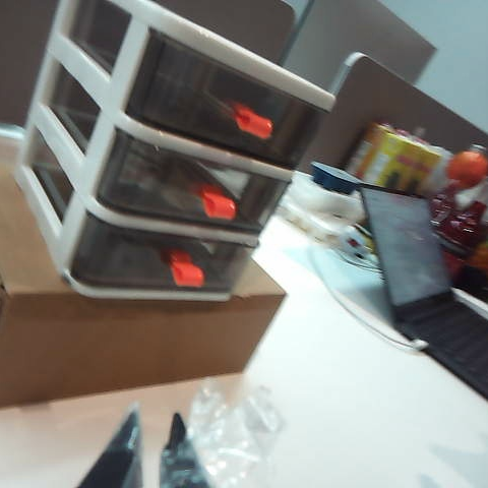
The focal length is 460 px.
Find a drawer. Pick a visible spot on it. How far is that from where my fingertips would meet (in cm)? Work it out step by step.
Where the fingertips would meet: pixel (156, 430), depth ~ 9.5 cm
Drawer: pixel (148, 180), depth ~ 26.7 cm
Ahead = object depth - fingertip depth = 26.7 - 9.5 = 17.2 cm
Right of the fingertips ~ -2.1 cm
Down from the fingertips ~ -7.6 cm
Straight-line distance = sqrt(ahead**2 + right**2 + down**2) = sqrt(17.2**2 + (-2.1)**2 + (-7.6)**2) = 18.9 cm
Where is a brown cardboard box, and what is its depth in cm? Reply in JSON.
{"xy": [36, 341], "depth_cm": 28.3}
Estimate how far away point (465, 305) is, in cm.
88.2
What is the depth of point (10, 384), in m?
0.29
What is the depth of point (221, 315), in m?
0.37
